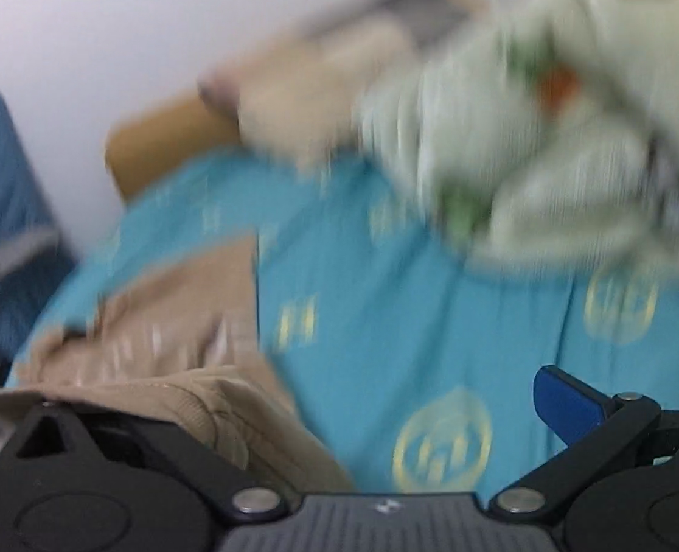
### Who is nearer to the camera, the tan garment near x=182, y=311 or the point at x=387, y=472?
the point at x=387, y=472

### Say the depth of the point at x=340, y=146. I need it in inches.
approximately 31.6 inches

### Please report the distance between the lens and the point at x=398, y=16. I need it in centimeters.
approximately 88.4 centimeters

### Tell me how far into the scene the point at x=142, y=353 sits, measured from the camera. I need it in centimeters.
approximately 43.8 centimeters

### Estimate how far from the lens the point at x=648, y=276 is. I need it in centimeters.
approximately 31.1 centimeters

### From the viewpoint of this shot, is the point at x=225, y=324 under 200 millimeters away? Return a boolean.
false

